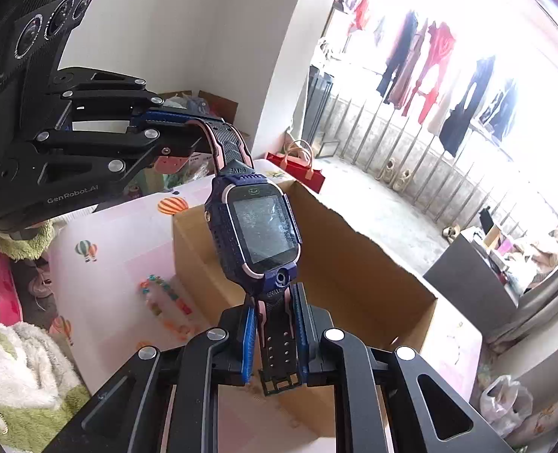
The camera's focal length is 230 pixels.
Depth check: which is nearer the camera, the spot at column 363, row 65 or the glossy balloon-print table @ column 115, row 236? the glossy balloon-print table @ column 115, row 236
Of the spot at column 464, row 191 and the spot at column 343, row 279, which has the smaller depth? the spot at column 343, row 279
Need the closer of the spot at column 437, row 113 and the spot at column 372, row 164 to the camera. the spot at column 437, row 113
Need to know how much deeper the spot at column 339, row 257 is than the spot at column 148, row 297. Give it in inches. 4.2 inches
